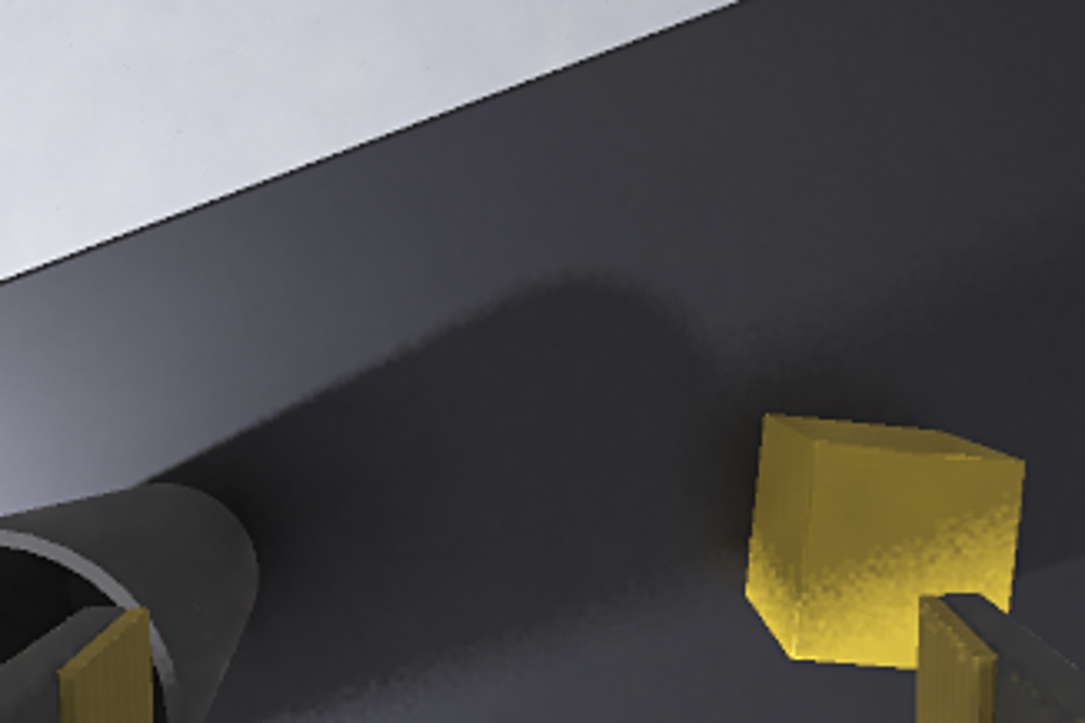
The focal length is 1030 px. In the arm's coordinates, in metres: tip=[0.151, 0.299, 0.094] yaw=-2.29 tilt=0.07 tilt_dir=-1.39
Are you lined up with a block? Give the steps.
Block: pixel (873, 534)
Going straight down, the gripper lands at: (529, 441)
Offset right in the picture ≈ 0.085 m
Offset up in the picture ≈ -0.017 m
Picture right, in the arm's axes = (cos(yaw), sin(yaw)) = (cos(-2.29), sin(-2.29)) = (-0.659, -0.752)
Picture up, in the arm's axes = (-sin(yaw), cos(yaw)) = (0.752, -0.659)
Move = offset right × picture right + offset up × picture up = 0.085 × (-0.659, -0.752) + (-0.017) × (0.752, -0.659) = (-0.069, -0.053) m
New position = tip + move = (0.151, 0.299) + (-0.069, -0.053) = (0.082, 0.246) m
Length of the move = √((-0.069)² + (-0.053)²) = 0.087 m
Lined up (within 0.02 m)? 0.087 ≥ 0.02, so no
